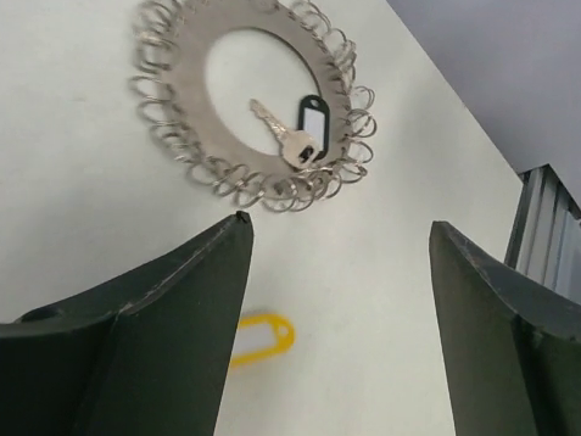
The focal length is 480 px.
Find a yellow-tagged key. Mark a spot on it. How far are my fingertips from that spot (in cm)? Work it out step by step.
Where the fingertips would meet: pixel (338, 228), depth ≈ 14.9 cm
Yellow-tagged key: pixel (266, 333), depth ≈ 24.3 cm
Forward = object depth − fingertip depth = 24.3 − 14.9 = 9.4 cm
Right of the fingertips ≈ -4.0 cm
Down from the fingertips ≈ 6.4 cm
Straight-line distance = √(forward² + right² + down²) = √(9.4² + (-4.0)² + 6.4²) = 12.1 cm
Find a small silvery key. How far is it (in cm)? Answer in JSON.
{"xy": [301, 149], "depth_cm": 30.5}
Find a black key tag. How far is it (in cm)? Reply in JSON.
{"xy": [314, 110], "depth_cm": 32.4}
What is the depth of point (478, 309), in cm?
9.2
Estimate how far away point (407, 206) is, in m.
0.36
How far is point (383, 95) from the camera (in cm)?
38.3
